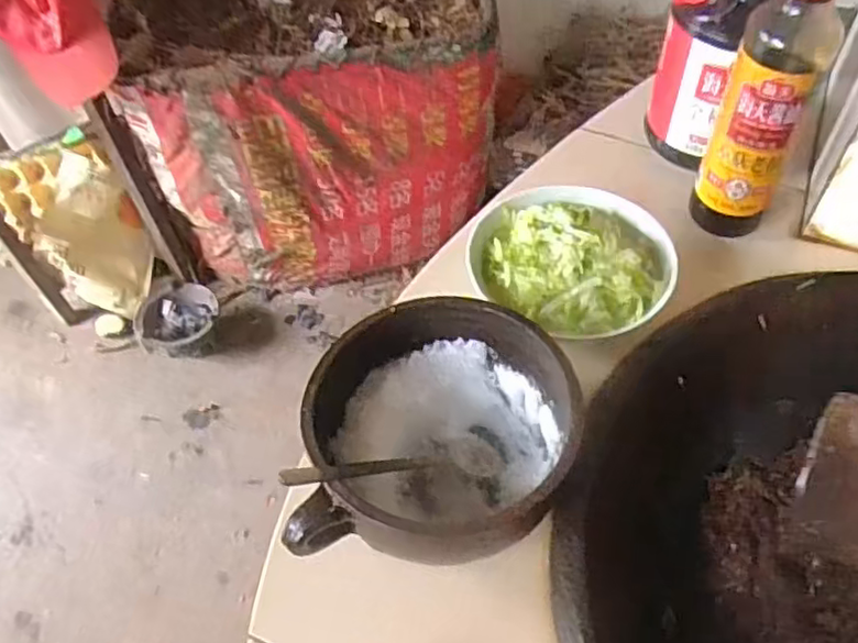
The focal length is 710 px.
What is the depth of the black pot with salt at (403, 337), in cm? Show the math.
Edge pixels: (300, 426), (582, 426)
Actual span ≈ 17.6 cm
Span in the image = 582 - 300 = 282 px
Distance = focal length * actual span / span in the image = 710 * 17.6 / 282 = 44.3 cm
